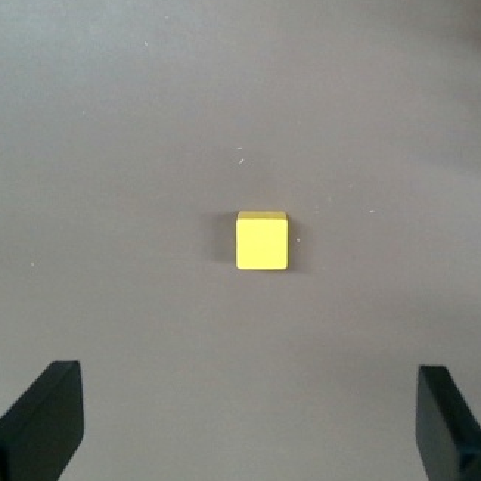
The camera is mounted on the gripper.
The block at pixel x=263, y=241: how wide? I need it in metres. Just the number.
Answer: 0.051
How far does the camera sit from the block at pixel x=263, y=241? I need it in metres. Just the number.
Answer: 0.555
